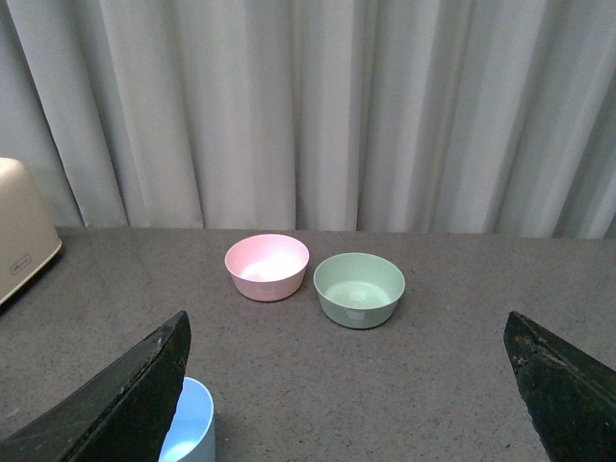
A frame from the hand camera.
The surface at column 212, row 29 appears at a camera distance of 551 mm.
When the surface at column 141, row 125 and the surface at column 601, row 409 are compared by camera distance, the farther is the surface at column 141, row 125.
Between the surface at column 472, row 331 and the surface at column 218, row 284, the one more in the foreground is the surface at column 472, row 331.
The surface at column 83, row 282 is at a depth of 575 mm.
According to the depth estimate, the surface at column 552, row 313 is 513 mm from the camera.
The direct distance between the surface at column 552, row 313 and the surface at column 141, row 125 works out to 667 mm.
